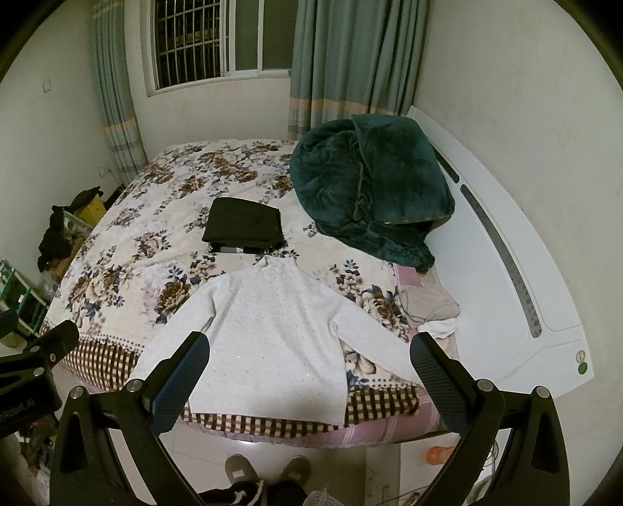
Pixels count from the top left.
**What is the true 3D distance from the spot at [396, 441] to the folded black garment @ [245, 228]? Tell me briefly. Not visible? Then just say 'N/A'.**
Roughly 39.4 in.

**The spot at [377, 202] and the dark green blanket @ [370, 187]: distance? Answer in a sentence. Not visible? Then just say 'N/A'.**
My estimate is 3.3 in.

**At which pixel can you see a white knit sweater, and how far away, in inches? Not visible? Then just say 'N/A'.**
[272, 327], 30.3 in

